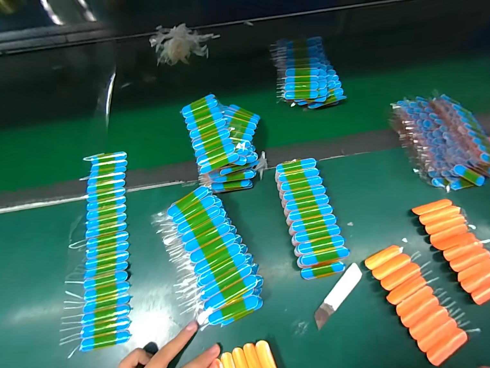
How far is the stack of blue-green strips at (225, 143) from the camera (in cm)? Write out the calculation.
Edge pixels: (213, 94), (213, 192)
Real size ≈ 16.8 cm
Size in pixels = 192 - 94 = 98 px
Focal length ≈ 230 px
Depth = focal length * real size / size in pixels = 230 * 16.8 / 98 = 39.4 cm
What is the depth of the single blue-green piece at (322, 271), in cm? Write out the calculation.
Edge pixels: (300, 275), (345, 266)
Real size ≈ 6.6 cm
Size in pixels = sqrt((345 - 300)^2 + (275 - 266)^2) = 46 px
Depth = focal length * real size / size in pixels = 230 * 6.6 / 46 = 33.0 cm
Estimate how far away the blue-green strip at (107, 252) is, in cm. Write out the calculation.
Edge pixels: (104, 153), (104, 346)
Real size ≈ 30.7 cm
Size in pixels = 346 - 153 = 193 px
Depth = focal length * real size / size in pixels = 230 * 30.7 / 193 = 36.6 cm
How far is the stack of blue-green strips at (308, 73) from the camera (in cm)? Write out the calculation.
Edge pixels: (276, 95), (345, 95)
Real size ≈ 14.5 cm
Size in pixels = 345 - 276 = 69 px
Depth = focal length * real size / size in pixels = 230 * 14.5 / 69 = 48.3 cm
